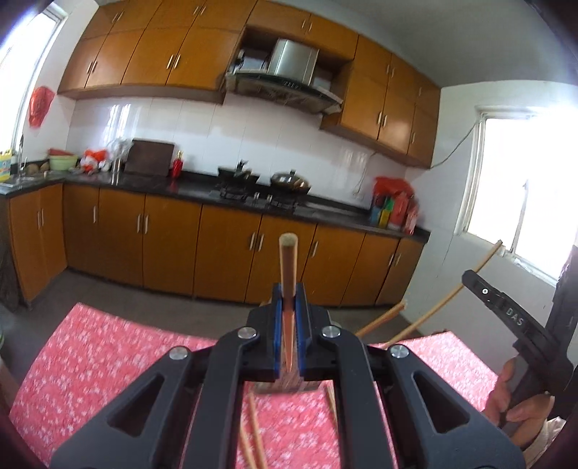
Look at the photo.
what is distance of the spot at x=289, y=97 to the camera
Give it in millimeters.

~1441 mm

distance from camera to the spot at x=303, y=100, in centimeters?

~146.7 cm

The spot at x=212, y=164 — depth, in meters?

~1.683 m

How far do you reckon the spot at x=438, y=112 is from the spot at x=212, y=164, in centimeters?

~228.4 cm

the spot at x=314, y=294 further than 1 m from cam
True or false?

True

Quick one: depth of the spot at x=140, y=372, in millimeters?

~272 mm

